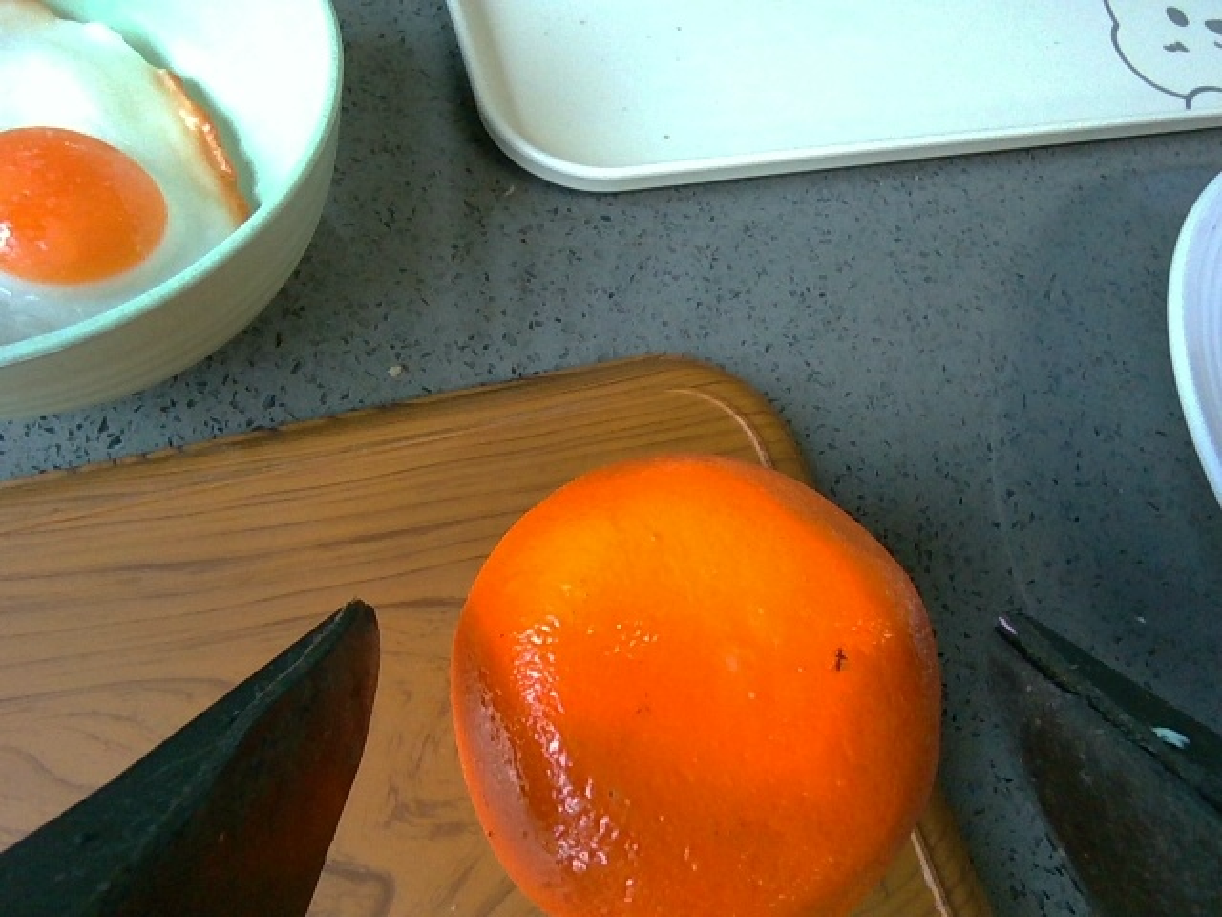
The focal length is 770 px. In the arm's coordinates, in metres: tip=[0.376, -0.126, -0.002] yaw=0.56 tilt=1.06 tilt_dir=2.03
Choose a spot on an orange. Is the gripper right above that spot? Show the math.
Orange: at (695, 677)
Where the gripper would land: (676, 629)
Offset right in the image ≈ 0.001 m
Offset up in the image ≈ -0.009 m
Image right, in the arm's axes = (cos(yaw), sin(yaw)) = (cos(0.56), sin(0.56)) = (0.847, 0.531)
Image up, in the arm's axes = (-sin(yaw), cos(yaw)) = (-0.531, 0.847)
Move = offset right × image right + offset up × image up = 0.001 × (0.847, 0.531) + (-0.009) × (-0.531, 0.847) = (0.006, -0.007) m
Target = tip + move = (0.376, -0.126) + (0.006, -0.007) = (0.382, -0.133) m
Distance to move = √(0.006² + (-0.007)²) = 0.009 m
Lined up (within 0.02 m)? 0.009 < 0.02, so yes
